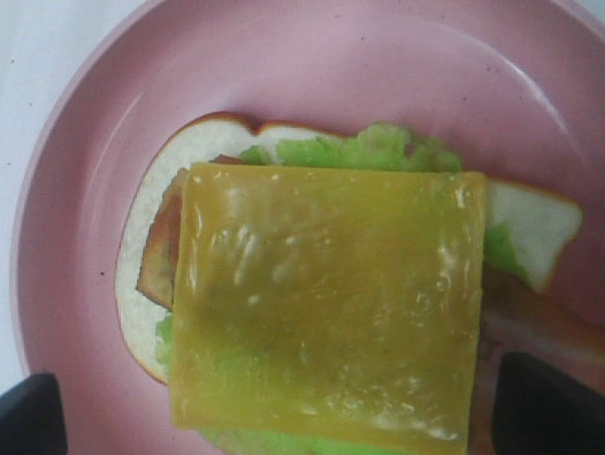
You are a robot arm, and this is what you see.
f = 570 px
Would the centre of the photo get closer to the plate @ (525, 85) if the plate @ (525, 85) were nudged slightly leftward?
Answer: yes
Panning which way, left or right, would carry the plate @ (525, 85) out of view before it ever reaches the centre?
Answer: left
